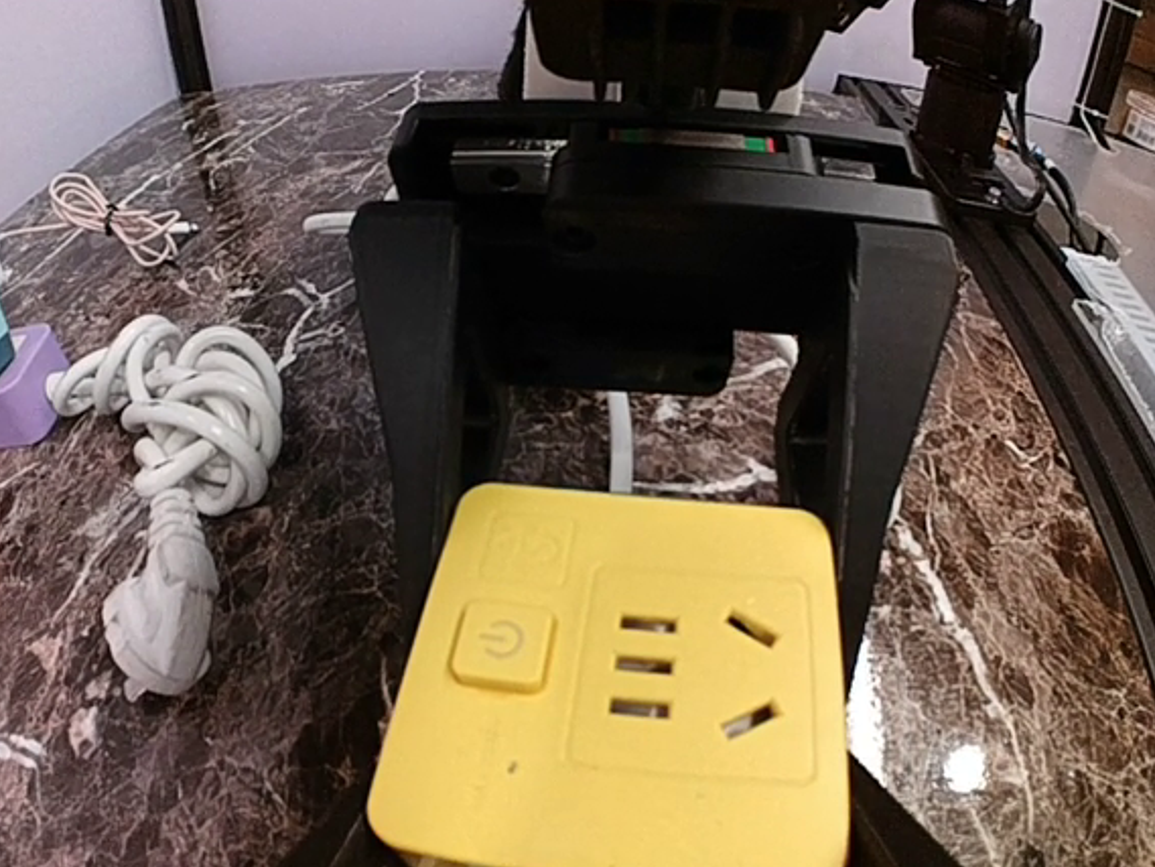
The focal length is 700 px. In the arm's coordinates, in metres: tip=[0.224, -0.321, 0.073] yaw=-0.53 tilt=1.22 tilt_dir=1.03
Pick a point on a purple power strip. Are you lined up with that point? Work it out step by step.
Purple power strip: at (5, 415)
Where the gripper would land, going straight down: (611, 796)
Offset right in the picture ≈ -0.251 m
Offset up in the picture ≈ 0.133 m
Picture right, in the arm's axes = (cos(yaw), sin(yaw)) = (cos(-0.53), sin(-0.53)) = (0.863, -0.506)
Picture up, in the arm's axes = (-sin(yaw), cos(yaw)) = (0.506, 0.863)
Move = offset right × picture right + offset up × picture up = -0.251 × (0.863, -0.506) + 0.133 × (0.506, 0.863) = (-0.149, 0.242) m
Goal = tip + move = (0.224, -0.321) + (-0.149, 0.242) = (0.075, -0.079) m
Distance to move = √((-0.149)² + 0.242²) = 0.284 m
Lined up (within 0.02 m)? 0.284 ≥ 0.02, so no
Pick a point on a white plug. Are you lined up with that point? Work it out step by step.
White plug: at (157, 616)
Where the gripper would land, going straight down: (611, 796)
Offset right in the picture ≈ -0.116 m
Offset up in the picture ≈ 0.047 m
Picture right, in the arm's axes = (cos(yaw), sin(yaw)) = (cos(-0.53), sin(-0.53)) = (0.863, -0.506)
Picture up, in the arm's axes = (-sin(yaw), cos(yaw)) = (0.506, 0.863)
Move = offset right × picture right + offset up × picture up = -0.116 × (0.863, -0.506) + 0.047 × (0.506, 0.863) = (-0.076, 0.099) m
Goal = tip + move = (0.224, -0.321) + (-0.076, 0.099) = (0.148, -0.222) m
Distance to move = √((-0.076)² + 0.099²) = 0.125 m
Lined up (within 0.02 m)? 0.125 ≥ 0.02, so no
